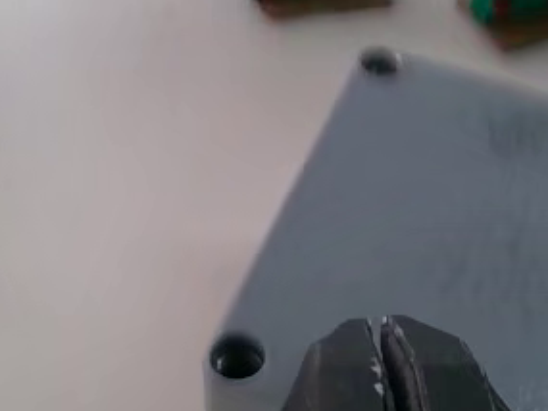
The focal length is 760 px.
Estimate the distance from the camera to the lid located at (518,256).
approximately 111 millimetres
Depth reading at the spot at (389,110)?
approximately 130 millimetres
Which is nearer in depth, the spot at (310,289) or the spot at (466,375)?
the spot at (466,375)
Compute the depth of the spot at (364,273) in camera coordinates.
approximately 108 millimetres
What's the z-distance of the spot at (341,191) from the camera?
approximately 119 millimetres
Is the spot at (285,258) at less than 50 millimetres from the camera?
no
